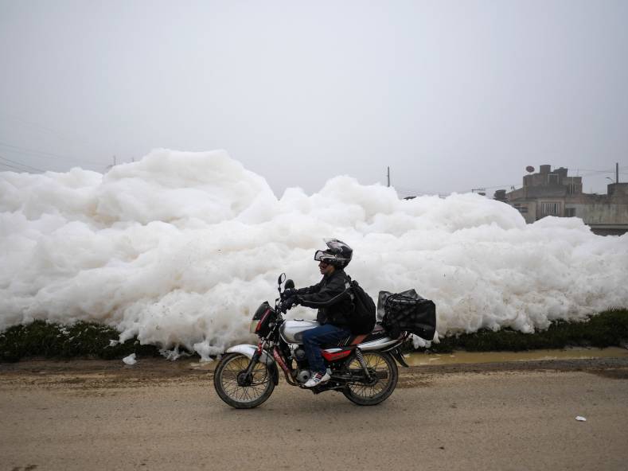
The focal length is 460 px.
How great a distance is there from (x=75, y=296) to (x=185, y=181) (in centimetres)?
671

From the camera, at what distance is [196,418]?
5.51 meters

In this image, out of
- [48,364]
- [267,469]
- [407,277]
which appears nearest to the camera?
[267,469]

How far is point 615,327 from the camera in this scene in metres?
9.54

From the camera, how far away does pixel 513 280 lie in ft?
35.2

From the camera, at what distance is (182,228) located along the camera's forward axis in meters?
14.1

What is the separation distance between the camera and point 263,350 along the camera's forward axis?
19.1ft

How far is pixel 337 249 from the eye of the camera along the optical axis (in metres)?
5.82

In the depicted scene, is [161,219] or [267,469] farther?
[161,219]

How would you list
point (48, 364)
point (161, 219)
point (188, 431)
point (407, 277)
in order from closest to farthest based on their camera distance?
1. point (188, 431)
2. point (48, 364)
3. point (407, 277)
4. point (161, 219)

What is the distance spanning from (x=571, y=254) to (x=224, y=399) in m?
11.4

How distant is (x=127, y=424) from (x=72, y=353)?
4165 millimetres

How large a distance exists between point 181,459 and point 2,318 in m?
7.27

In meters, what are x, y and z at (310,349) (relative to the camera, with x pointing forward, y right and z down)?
(5.66, -0.04, 1.40)

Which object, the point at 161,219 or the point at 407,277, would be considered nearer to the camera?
the point at 407,277

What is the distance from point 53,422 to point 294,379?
2.83 metres

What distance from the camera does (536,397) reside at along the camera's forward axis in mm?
6038

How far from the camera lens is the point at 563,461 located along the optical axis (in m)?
4.36

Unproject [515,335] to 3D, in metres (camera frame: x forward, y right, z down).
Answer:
(9.39, 4.13, 2.05)

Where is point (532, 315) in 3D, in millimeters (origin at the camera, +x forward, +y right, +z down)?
(9961, 4753, 1744)

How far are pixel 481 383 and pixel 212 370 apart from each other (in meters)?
4.32

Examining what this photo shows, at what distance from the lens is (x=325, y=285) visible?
5.80 meters

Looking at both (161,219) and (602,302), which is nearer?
(602,302)
